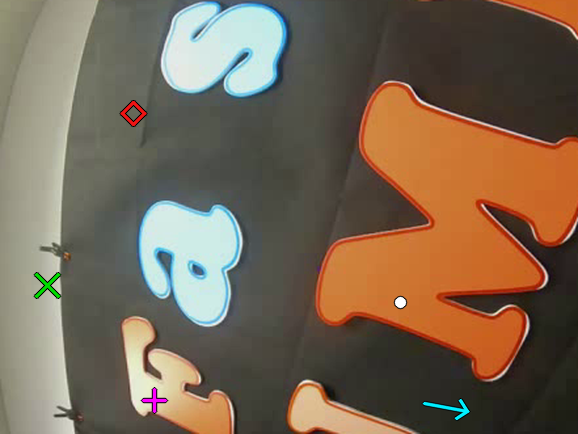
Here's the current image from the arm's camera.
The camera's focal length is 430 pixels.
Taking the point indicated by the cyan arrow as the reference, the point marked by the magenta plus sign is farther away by 319 mm.
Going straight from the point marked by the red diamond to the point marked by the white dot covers 666 mm.
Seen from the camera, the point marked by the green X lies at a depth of 1055 mm.
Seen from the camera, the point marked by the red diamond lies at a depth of 824 mm.
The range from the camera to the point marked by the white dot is 584 mm.
